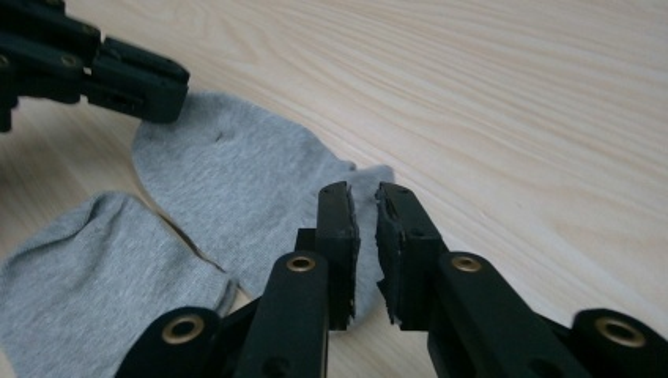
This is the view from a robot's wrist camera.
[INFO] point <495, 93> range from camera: 20 centimeters
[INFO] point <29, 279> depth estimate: 16 centimeters
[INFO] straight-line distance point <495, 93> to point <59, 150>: 26 centimeters
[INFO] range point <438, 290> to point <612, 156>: 16 centimeters
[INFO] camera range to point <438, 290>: 7 centimeters
